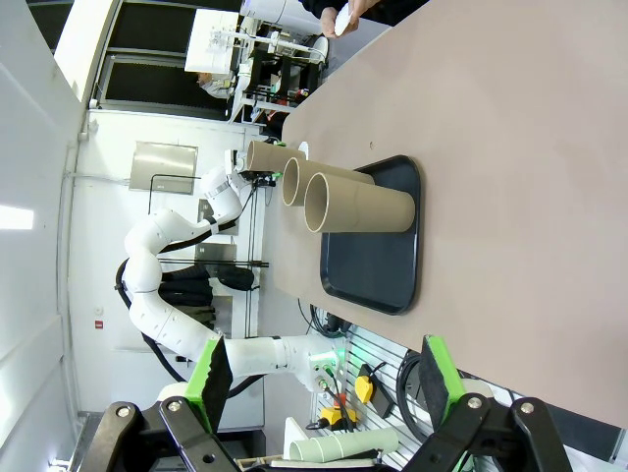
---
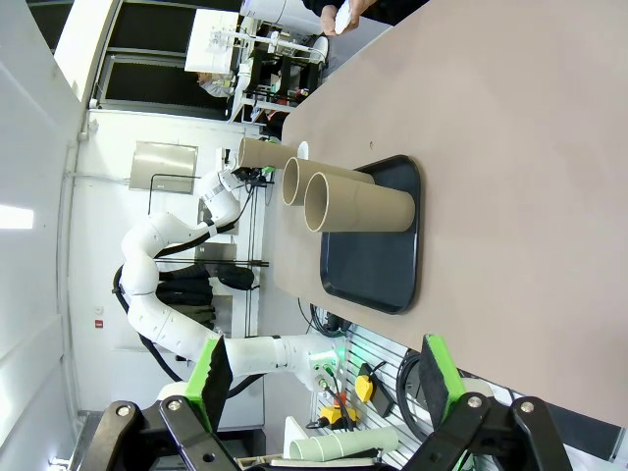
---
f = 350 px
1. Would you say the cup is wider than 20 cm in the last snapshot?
no
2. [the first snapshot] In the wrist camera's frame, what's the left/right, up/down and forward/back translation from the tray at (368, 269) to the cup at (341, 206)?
left by 6.6 cm / up by 9.8 cm / back by 17.9 cm
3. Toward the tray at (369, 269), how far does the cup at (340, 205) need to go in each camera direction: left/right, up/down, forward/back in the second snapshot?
right by 6.6 cm / down by 9.8 cm / forward by 17.9 cm
